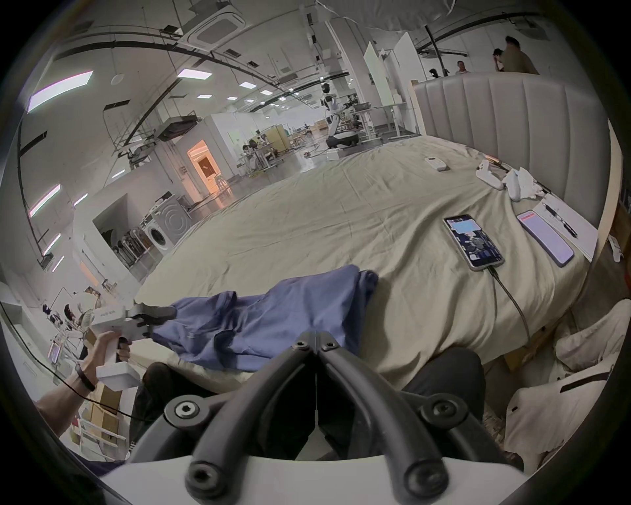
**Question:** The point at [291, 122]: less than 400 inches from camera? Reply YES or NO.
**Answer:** YES.

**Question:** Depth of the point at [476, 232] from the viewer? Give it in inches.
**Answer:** 10.9 inches.

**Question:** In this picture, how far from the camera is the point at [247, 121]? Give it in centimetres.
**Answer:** 591.5 centimetres.

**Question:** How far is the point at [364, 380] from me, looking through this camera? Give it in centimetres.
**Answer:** 6.0 centimetres.

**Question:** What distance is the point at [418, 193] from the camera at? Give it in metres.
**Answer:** 0.455 metres.

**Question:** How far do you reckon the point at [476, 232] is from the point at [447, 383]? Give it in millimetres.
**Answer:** 286 millimetres.

